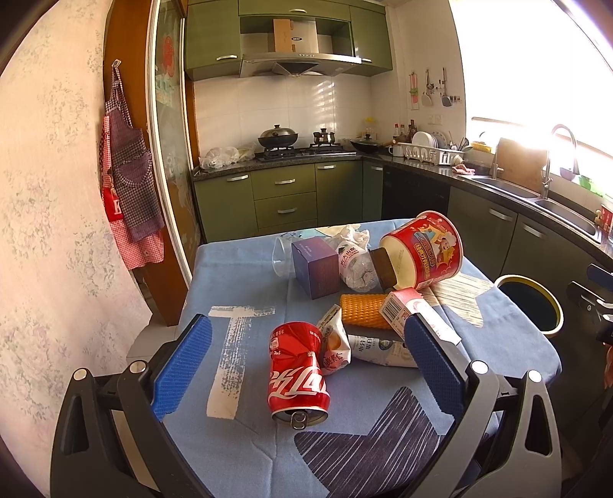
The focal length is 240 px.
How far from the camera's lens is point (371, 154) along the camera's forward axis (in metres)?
1.721

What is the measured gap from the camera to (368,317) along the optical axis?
319 millimetres

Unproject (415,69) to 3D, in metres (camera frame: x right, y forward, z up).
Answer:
(0.946, 1.377, 1.550)

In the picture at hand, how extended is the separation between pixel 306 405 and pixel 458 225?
1132 mm

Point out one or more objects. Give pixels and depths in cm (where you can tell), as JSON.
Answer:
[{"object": "red tub", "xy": [422, 251], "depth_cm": 32.9}, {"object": "red can", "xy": [297, 379], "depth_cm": 19.3}, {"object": "purple box", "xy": [316, 266], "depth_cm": 37.0}, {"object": "flattened white pack", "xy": [379, 351], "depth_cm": 26.5}, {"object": "torn wrapper", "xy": [335, 345], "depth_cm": 25.7}, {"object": "crumpled clear bottle", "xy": [354, 268]}]

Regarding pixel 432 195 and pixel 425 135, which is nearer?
pixel 432 195

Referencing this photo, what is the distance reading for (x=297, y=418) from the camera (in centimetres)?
18.5

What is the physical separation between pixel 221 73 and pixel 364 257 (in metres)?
2.014

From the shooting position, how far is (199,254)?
21.01 inches

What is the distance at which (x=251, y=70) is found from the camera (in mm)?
1460

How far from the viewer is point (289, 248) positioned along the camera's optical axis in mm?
543

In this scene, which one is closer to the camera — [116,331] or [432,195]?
[116,331]

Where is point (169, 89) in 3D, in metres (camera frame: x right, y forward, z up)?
(-0.783, 0.959, 0.949)

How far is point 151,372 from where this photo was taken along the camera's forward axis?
0.212ft

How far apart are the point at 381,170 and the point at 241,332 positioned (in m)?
1.502

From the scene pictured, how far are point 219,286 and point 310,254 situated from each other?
0.648 ft

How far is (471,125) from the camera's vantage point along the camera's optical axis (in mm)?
1174

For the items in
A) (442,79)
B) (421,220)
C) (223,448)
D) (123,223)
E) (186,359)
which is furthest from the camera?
(442,79)
